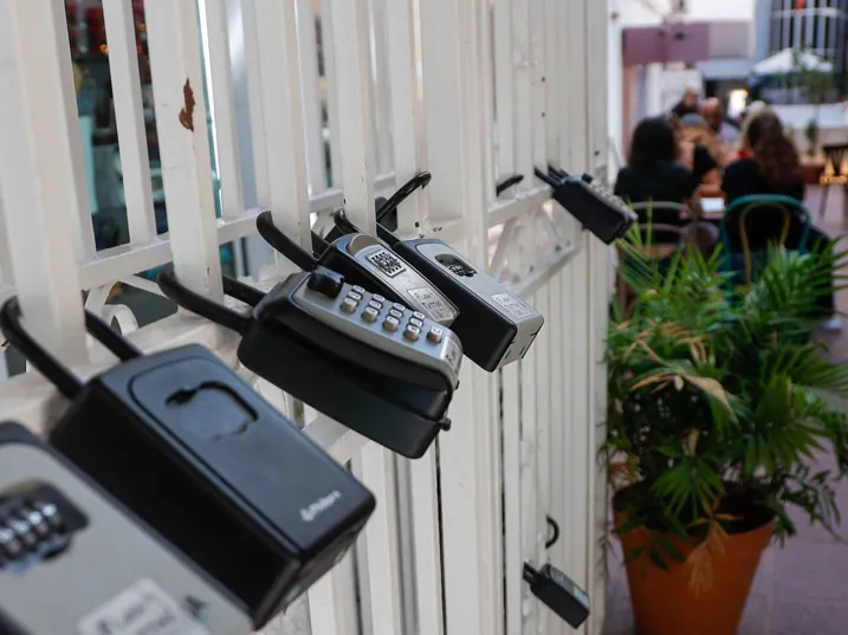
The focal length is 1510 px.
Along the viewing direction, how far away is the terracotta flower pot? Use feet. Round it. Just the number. 11
